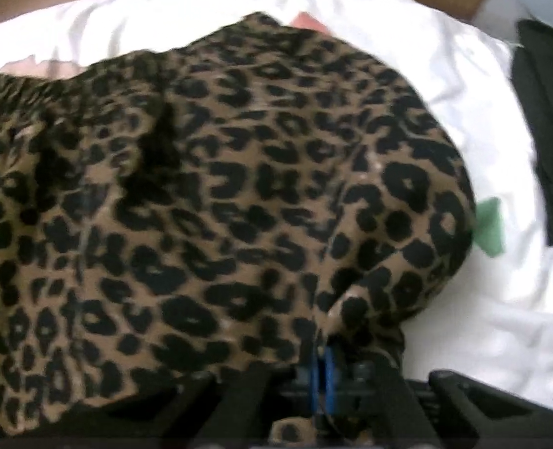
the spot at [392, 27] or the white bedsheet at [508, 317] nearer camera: white bedsheet at [508, 317]
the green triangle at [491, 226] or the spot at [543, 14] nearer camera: green triangle at [491, 226]
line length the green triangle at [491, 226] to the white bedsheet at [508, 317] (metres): 0.066
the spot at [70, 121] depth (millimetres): 237
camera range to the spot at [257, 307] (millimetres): 197
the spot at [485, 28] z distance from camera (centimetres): 36.6
